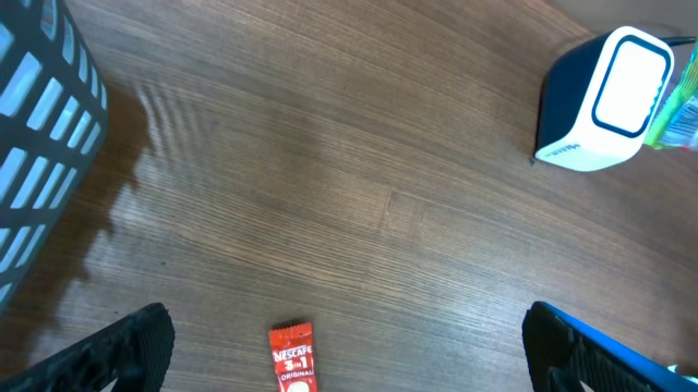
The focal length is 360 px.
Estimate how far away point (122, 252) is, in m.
0.261
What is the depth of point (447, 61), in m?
0.366
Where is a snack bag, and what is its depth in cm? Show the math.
Pixel: (291, 339)
Edges: (274, 361), (313, 357)
Size in the image = √((313 - 274)² + (361 - 357)²) = 39 px
Physical size ≈ 3.1 cm
Distance = focal length × physical size / size in the image = 360 × 3.1 / 39 = 28.6 cm
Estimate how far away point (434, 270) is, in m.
0.336
